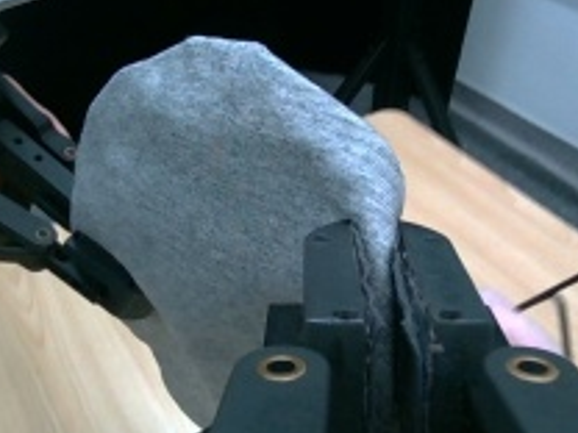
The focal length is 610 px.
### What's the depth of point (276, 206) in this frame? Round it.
14 cm

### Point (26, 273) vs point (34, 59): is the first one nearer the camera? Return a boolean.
true

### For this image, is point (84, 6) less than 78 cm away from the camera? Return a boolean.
false

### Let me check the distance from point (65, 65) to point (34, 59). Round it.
7 cm

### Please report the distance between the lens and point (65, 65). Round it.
137 cm

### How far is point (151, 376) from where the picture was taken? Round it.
46 cm

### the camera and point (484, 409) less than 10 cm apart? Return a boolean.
true

